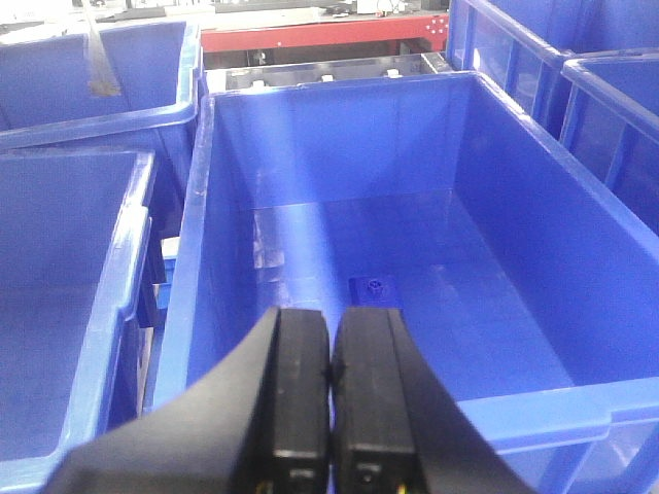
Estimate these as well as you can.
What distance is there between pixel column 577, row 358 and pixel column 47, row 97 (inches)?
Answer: 31.6
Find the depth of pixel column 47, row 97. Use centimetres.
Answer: 80.5
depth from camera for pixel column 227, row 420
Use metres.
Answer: 0.072
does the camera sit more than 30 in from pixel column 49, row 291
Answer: no
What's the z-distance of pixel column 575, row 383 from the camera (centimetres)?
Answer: 45.5
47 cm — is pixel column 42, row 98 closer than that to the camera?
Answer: no
